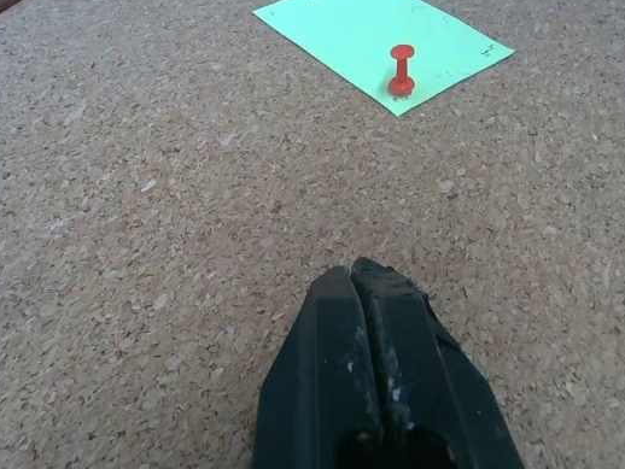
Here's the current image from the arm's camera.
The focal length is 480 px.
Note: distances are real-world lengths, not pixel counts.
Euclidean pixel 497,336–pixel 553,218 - 4 cm
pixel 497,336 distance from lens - 10 cm
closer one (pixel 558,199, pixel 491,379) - pixel 491,379
